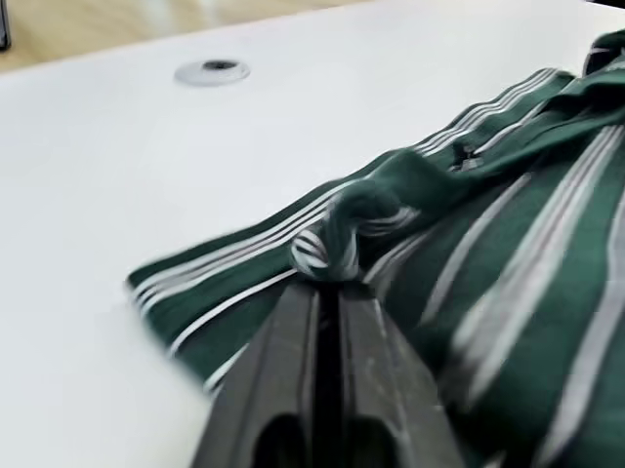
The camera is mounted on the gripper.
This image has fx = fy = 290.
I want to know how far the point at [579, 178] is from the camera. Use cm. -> Close to 10.5 cm.
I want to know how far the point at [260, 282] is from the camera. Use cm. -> Close to 9.3 cm.
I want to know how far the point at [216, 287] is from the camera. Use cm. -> Close to 9.3 cm.
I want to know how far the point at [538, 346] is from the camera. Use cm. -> Close to 6.4 cm.
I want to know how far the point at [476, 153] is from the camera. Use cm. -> Close to 13.4 cm.
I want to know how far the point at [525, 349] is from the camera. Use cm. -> Close to 6.4 cm.
